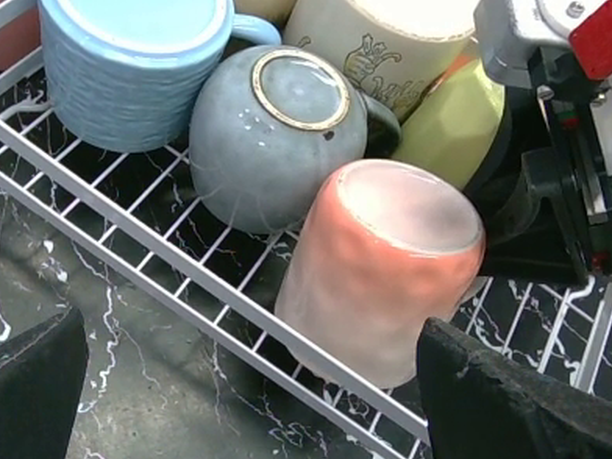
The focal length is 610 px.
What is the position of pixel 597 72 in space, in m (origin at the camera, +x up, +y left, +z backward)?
(0.050, -0.092, -0.203)

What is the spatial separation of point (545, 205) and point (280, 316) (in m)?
0.14

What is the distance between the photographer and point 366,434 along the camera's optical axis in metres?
0.33

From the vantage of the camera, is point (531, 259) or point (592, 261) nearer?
point (592, 261)

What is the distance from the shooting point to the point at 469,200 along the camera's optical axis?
0.33 meters

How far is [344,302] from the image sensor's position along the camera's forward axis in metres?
0.29

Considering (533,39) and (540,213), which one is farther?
(540,213)

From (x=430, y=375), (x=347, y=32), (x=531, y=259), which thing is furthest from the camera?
(x=347, y=32)

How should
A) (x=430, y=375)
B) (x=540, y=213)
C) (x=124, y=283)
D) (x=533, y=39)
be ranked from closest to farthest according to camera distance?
1. (x=430, y=375)
2. (x=533, y=39)
3. (x=540, y=213)
4. (x=124, y=283)

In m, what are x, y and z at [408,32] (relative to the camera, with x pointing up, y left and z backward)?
(0.104, -0.053, -0.331)

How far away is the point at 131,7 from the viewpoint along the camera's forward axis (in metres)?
0.31

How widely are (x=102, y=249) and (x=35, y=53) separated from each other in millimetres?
131

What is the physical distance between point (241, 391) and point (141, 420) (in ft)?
0.20

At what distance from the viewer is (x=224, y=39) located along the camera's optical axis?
0.32 meters

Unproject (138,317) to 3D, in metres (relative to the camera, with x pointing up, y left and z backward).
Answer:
(-0.054, 0.102, -0.365)

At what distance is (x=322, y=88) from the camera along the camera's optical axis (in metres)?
0.32

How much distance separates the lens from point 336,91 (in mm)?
326

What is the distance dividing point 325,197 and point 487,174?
0.285 feet

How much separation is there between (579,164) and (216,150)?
16.6 centimetres

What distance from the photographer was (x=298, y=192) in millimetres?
316

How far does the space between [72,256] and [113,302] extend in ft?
0.13

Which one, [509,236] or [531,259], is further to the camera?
[531,259]

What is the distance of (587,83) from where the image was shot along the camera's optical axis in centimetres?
21.3
